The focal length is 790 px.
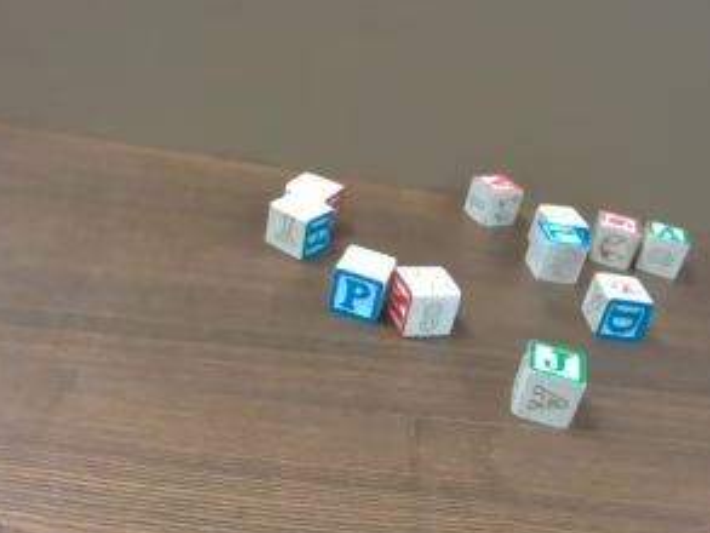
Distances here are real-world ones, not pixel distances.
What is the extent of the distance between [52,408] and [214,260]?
0.520ft

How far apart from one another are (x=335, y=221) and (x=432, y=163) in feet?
0.38

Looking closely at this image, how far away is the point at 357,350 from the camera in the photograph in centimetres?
42.9

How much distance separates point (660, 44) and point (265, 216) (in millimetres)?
322

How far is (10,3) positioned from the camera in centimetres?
56.1

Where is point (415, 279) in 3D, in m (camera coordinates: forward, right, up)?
(0.445, 0.034, -0.008)

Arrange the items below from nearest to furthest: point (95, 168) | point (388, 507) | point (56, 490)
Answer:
point (56, 490) < point (388, 507) < point (95, 168)

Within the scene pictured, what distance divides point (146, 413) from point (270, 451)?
0.06 metres

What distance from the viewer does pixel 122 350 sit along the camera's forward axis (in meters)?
0.39

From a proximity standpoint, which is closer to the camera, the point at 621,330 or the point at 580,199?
the point at 621,330

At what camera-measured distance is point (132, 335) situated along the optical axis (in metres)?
0.40

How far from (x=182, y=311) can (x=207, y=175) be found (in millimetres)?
180

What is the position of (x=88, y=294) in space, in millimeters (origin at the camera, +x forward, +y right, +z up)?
(428, -144, -15)

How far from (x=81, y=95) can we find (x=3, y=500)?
1.230ft

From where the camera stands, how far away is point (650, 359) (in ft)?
1.57

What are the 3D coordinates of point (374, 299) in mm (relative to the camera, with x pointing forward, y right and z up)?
(449, 11, -19)

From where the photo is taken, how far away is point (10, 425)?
1.094ft

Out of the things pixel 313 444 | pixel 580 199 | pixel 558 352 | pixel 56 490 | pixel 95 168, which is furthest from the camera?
pixel 580 199

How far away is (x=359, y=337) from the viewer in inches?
17.36

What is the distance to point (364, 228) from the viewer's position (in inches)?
21.92

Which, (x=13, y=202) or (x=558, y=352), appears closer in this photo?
(x=558, y=352)

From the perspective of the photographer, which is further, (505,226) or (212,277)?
(505,226)

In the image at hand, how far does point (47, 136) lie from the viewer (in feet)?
1.94
